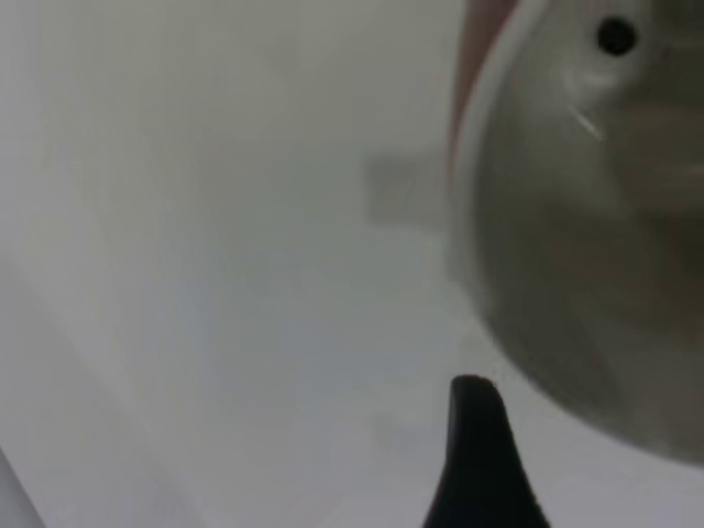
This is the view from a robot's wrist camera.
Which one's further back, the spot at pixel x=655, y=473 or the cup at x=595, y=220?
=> the spot at pixel x=655, y=473
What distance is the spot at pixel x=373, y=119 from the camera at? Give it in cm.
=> 18.6 centimetres
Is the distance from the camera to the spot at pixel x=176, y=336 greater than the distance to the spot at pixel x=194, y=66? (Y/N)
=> Y
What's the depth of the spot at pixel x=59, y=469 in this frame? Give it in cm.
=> 35.6 centimetres
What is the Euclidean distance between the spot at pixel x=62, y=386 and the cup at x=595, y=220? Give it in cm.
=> 24.6 centimetres
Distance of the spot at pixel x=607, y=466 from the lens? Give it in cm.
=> 23.8 centimetres
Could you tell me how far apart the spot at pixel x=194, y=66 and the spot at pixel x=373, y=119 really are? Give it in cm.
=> 5.4 centimetres
